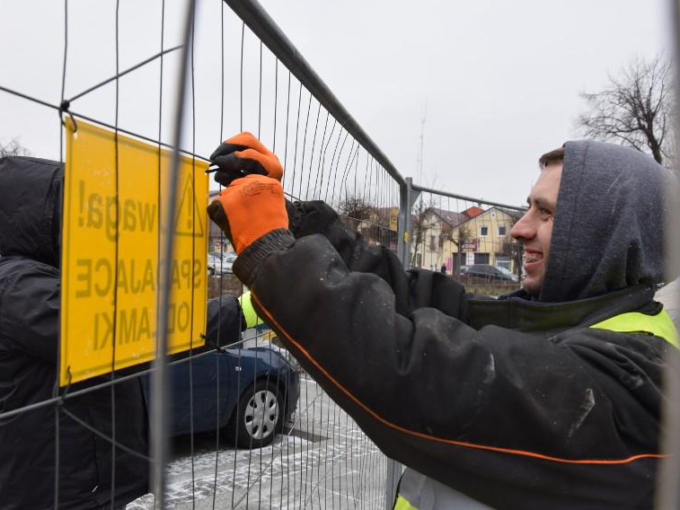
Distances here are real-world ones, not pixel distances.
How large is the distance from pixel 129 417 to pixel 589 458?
149 centimetres

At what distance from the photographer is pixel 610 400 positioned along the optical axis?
1040 millimetres

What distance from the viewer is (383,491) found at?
12.7 feet

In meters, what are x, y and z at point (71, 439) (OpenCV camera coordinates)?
(-0.86, 0.59, 1.75)

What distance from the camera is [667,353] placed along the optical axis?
1137 mm

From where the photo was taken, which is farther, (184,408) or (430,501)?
(184,408)

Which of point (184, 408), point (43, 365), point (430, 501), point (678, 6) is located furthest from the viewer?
point (184, 408)

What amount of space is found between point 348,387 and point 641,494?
0.62 m

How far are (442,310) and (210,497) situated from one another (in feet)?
8.27

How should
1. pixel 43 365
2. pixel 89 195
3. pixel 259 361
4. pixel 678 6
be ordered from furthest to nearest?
pixel 259 361 > pixel 43 365 > pixel 89 195 > pixel 678 6

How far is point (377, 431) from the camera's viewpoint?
1.03 m

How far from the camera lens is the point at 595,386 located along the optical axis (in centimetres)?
102

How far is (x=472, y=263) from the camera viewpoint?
13.4 ft

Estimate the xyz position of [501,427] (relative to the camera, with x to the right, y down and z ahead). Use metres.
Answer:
(0.29, 0.31, 0.99)

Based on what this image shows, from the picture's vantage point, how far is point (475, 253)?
4.11 metres

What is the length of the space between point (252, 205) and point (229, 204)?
0.16 ft

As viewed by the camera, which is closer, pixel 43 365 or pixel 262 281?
pixel 262 281

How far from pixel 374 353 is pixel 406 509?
0.58 m

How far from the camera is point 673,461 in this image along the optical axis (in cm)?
41

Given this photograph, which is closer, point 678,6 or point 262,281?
point 678,6

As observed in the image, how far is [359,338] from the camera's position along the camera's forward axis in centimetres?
98

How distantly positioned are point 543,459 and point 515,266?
3595mm

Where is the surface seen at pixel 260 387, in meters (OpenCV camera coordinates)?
(-0.59, 0.98, 4.07)
